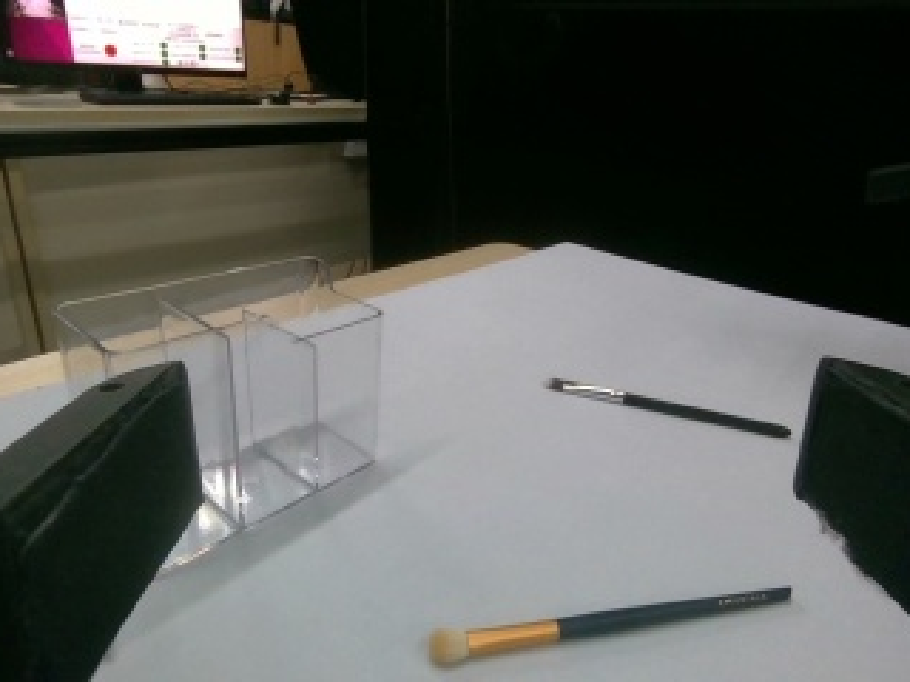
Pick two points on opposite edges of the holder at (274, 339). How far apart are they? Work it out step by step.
Physical span: about 11.5 cm
Edges: (186, 279), (304, 497)
Apparent span = sqrt((304 - 186)^2 + (497 - 279)^2) = 248 px
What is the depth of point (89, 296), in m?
1.46
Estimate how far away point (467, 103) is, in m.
1.61
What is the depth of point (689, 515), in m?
0.31
